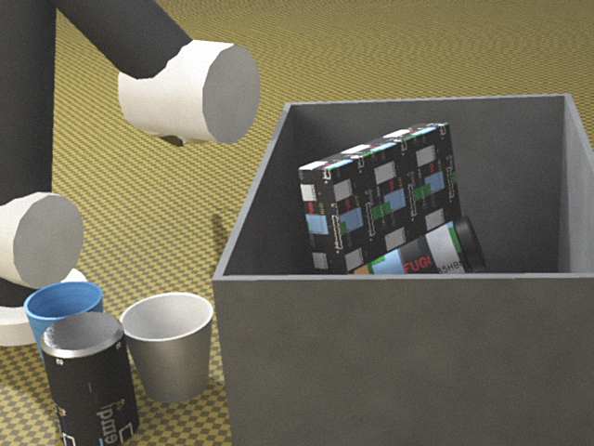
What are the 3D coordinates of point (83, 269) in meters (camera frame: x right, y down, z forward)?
(-0.266, 0.058, 1.244)

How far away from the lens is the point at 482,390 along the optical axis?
73.4 centimetres

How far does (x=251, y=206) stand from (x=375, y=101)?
27.3 cm

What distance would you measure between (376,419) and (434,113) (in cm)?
41.0

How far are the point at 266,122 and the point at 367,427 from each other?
0.997 meters

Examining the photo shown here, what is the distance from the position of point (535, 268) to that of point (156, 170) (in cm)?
64.9

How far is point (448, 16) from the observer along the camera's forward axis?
2261 mm

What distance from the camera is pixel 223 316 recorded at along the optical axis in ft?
2.410

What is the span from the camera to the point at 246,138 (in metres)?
1.630

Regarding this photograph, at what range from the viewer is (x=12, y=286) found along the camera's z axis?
1084 millimetres

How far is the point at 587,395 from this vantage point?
725 mm

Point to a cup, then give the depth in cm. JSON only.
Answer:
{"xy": [173, 358], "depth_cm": 93.6}

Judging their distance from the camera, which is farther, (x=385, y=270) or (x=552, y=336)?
(x=385, y=270)

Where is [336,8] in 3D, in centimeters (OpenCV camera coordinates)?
(9.5, -51.7, 241.1)

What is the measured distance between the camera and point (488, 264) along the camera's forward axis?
112.6 cm

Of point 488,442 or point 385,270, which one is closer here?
point 488,442

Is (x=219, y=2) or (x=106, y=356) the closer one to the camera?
(x=106, y=356)

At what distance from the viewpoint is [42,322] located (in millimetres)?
933
